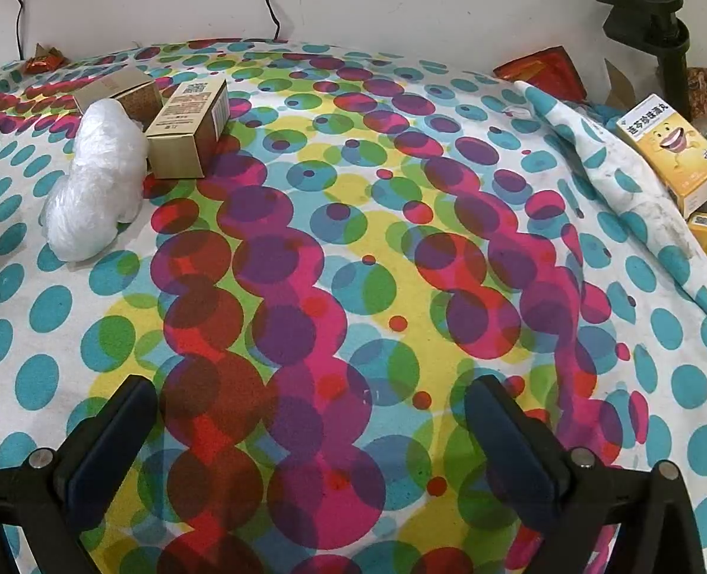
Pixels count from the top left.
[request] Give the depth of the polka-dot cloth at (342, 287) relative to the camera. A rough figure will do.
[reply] Approximately 14 cm.
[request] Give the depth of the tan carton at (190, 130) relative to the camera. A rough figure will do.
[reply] Approximately 15 cm.
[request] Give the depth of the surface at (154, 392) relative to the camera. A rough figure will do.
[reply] Approximately 10 cm.
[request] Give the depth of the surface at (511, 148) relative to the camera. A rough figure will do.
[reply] Approximately 21 cm.
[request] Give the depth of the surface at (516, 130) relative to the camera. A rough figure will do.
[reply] Approximately 22 cm.
